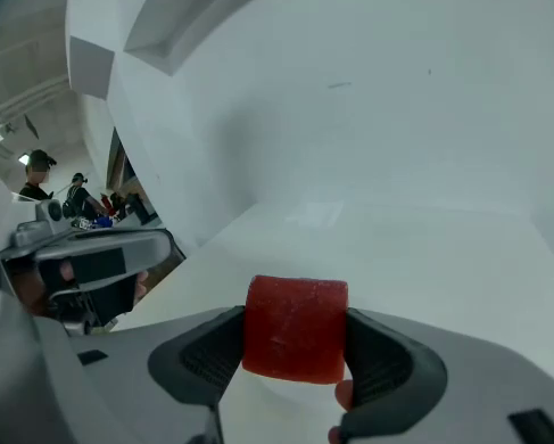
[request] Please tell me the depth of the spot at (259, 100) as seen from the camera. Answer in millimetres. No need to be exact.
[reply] 384 millimeters
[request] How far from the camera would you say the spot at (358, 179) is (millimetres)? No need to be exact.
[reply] 359 millimeters
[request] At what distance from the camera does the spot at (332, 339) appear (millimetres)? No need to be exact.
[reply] 79 millimeters
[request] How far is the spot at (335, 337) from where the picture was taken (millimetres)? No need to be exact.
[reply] 79 millimeters
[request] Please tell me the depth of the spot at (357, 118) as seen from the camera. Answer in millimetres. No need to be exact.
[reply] 287 millimeters
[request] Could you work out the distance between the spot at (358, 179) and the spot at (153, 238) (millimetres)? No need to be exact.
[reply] 386 millimeters
